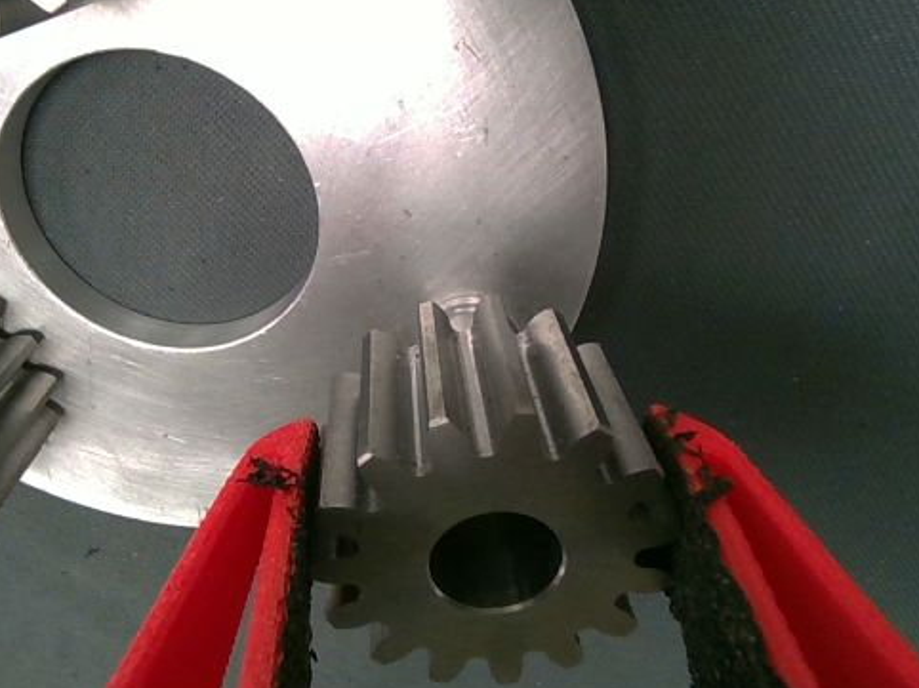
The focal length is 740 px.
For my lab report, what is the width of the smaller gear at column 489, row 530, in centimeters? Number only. 3.8
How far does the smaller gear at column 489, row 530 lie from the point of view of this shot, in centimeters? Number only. 9.2
